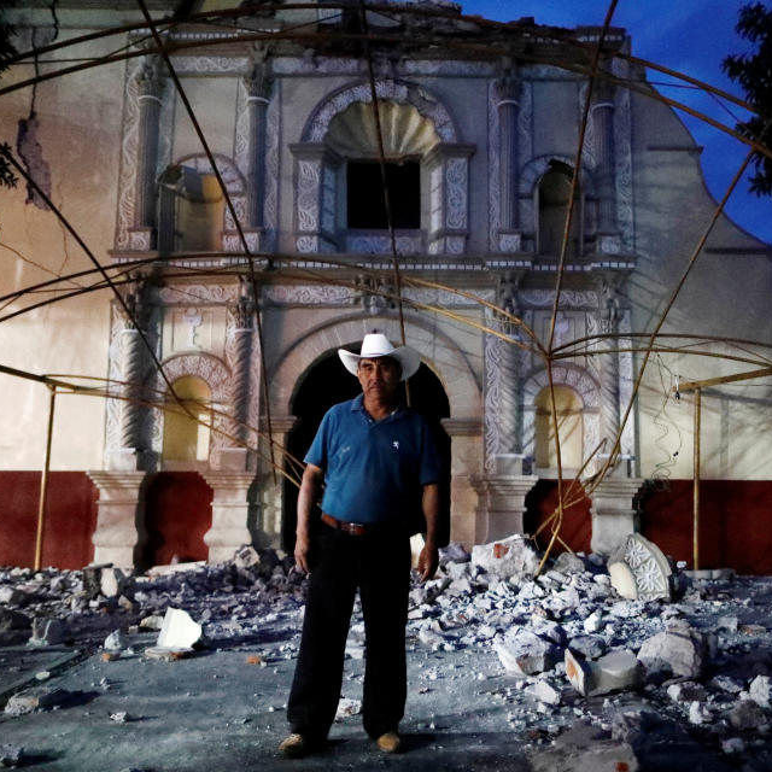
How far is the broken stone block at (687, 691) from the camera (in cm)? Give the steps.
Endpoints: (666, 692), (707, 692)
Physical span ≈ 22.8 cm
Apparent span = 707 - 666 = 41 px
Focal length ≈ 710 px
Distance from the camera = focal length · physical span / apparent span = 710 · 22.8 / 41 = 394.8 cm
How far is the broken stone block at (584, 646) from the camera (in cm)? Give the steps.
Endpoints: (567, 645), (608, 649)
Physical span ≈ 28.2 cm
Apparent span = √((608 - 567)² + (649 - 645)²) = 41 px
Distance from the camera = focal length · physical span / apparent span = 710 · 28.2 / 41 = 488.3 cm
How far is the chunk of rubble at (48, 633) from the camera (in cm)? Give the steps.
Endpoints: (30, 637), (67, 637)
Physical span ≈ 29.4 cm
Apparent span = 67 - 30 = 37 px
Distance from the camera = focal length · physical span / apparent span = 710 · 29.4 / 37 = 564.2 cm
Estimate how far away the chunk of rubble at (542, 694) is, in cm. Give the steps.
Endpoints: (530, 683), (560, 704)
Physical span ≈ 19.8 cm
Apparent span = √((560 - 530)² + (704 - 683)²) = 37 px
Distance from the camera = focal length · physical span / apparent span = 710 · 19.8 / 37 = 379.9 cm
